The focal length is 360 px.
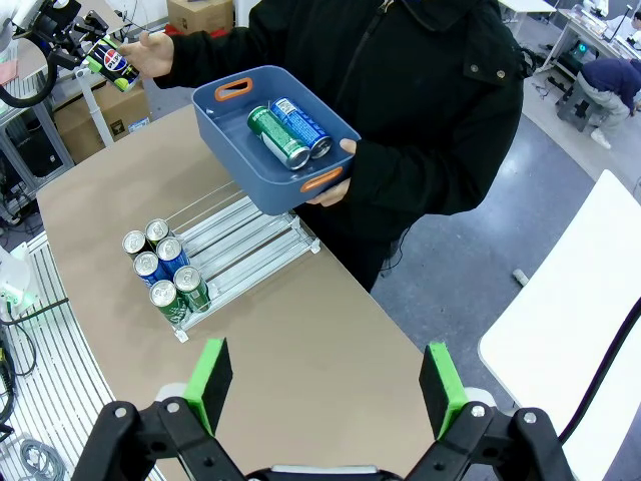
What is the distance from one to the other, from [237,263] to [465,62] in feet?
2.052

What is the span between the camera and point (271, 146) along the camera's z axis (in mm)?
613

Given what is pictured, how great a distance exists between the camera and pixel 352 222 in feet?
2.744

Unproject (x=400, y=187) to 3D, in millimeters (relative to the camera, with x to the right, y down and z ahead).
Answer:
(141, -109, 609)

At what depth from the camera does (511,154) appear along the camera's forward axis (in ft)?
7.932

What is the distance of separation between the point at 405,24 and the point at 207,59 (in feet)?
1.357

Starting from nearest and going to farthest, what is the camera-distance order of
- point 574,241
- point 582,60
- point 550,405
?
1. point 550,405
2. point 574,241
3. point 582,60

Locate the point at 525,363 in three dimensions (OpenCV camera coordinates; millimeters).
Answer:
(512, 280, 762)

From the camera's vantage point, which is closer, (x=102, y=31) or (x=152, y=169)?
(x=102, y=31)

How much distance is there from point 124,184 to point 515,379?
1.139 meters

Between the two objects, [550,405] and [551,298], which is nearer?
[550,405]

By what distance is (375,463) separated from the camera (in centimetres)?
62.6

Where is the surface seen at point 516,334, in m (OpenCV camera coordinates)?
(0.497, 0.211, 0.796)

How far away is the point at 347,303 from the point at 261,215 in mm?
298

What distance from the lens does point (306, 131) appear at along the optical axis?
1.999ft

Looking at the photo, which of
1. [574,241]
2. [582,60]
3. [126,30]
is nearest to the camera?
[574,241]

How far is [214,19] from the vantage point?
254.8 cm

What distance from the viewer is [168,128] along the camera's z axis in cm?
100.1

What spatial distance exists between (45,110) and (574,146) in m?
3.999

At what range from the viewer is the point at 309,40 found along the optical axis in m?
0.636

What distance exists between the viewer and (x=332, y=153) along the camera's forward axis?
2.158 feet

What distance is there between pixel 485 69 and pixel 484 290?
1.588 m
